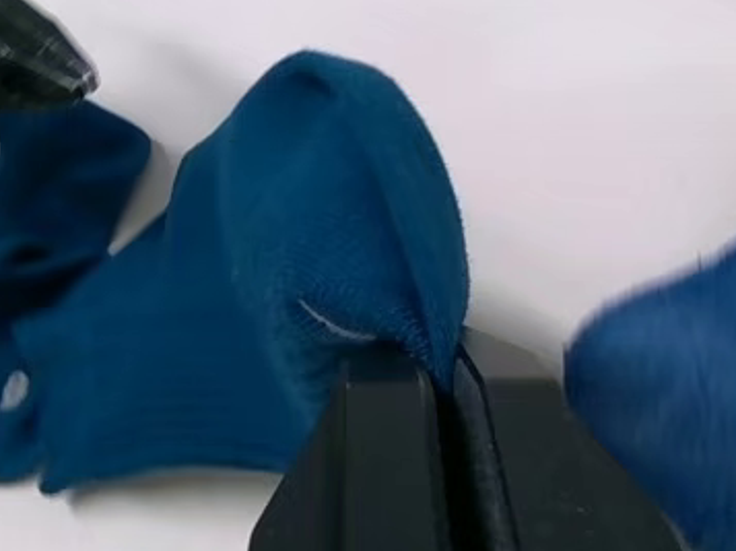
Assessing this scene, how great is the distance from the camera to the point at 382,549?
0.061 metres

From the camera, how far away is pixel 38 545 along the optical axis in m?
0.206

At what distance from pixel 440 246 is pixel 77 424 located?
0.151 m

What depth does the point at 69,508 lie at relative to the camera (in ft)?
0.688

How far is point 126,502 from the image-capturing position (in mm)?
204

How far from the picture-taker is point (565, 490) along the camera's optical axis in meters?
0.066

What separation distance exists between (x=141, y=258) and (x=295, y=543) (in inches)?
7.57

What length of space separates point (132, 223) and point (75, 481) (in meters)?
0.095

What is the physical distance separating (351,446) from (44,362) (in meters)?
0.188

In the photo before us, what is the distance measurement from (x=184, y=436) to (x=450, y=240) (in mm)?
120

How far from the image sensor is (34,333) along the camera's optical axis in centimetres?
24.0

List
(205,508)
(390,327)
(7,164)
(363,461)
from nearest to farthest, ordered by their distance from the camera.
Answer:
(363,461)
(390,327)
(205,508)
(7,164)

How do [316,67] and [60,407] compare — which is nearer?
[316,67]

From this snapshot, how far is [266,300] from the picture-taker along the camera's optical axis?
4.20 inches

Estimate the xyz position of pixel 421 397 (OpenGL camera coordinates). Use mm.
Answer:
(5, -11, -75)

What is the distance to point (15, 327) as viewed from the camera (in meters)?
0.244

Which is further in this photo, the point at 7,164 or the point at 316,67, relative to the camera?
the point at 7,164

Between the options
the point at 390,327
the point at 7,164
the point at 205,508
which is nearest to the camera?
the point at 390,327

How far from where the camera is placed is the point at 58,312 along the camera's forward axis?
0.796 feet

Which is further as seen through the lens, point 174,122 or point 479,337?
point 174,122

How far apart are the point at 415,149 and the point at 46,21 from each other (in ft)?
0.438

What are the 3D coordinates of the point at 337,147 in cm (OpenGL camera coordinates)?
(-0.4, 1.7, -11.0)

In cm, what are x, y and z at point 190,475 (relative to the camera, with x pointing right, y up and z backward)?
(-4.4, -5.0, -20.1)
